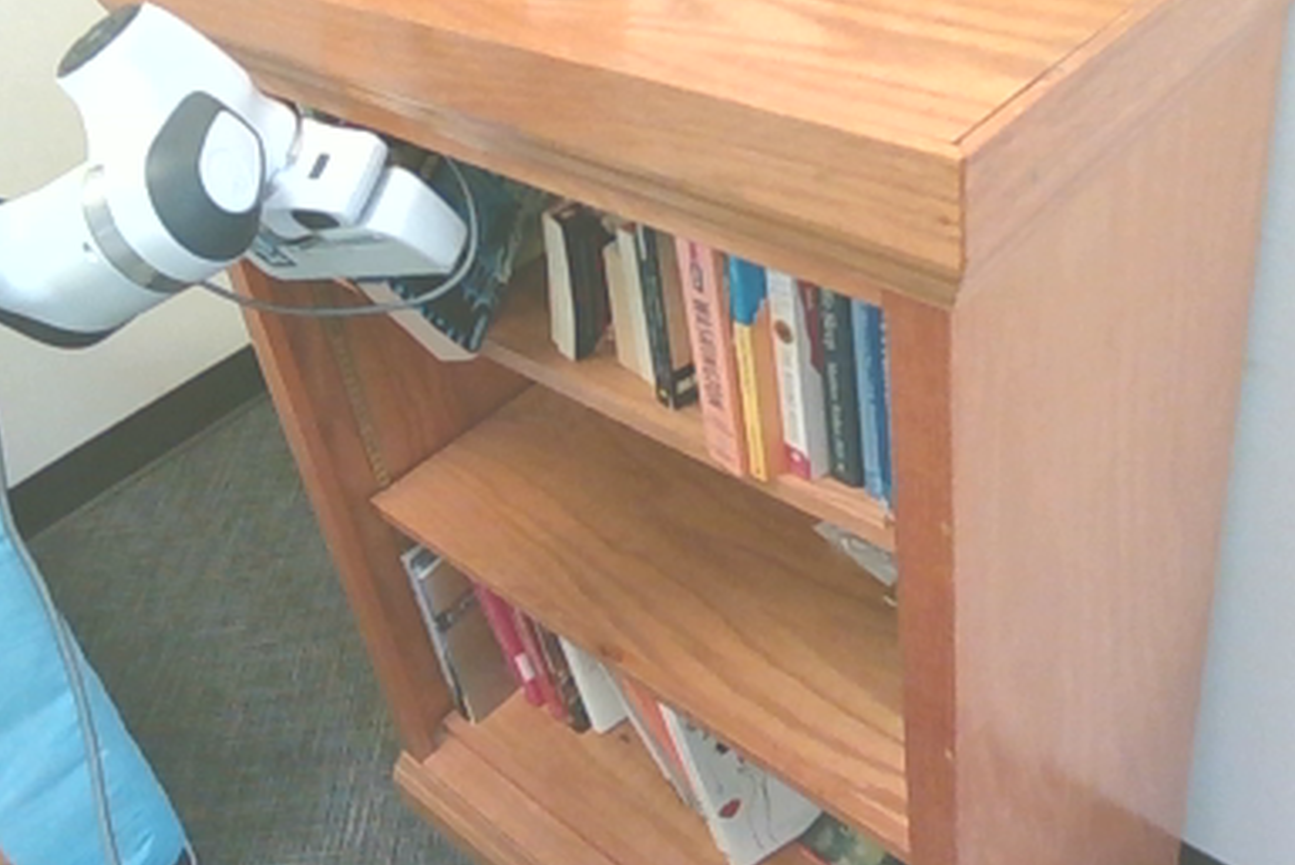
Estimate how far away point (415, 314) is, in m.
1.01
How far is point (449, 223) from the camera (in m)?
0.89
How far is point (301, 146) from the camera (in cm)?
86.5
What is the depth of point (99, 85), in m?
0.77
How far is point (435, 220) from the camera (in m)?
0.88
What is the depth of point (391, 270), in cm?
92.3
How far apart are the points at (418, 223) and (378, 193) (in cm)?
3.2
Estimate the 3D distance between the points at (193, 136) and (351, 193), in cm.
11.5
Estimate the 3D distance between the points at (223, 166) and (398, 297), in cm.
24.7
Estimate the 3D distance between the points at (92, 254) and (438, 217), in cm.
22.0
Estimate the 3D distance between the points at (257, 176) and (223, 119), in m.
0.04
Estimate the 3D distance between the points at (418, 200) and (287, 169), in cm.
8.6
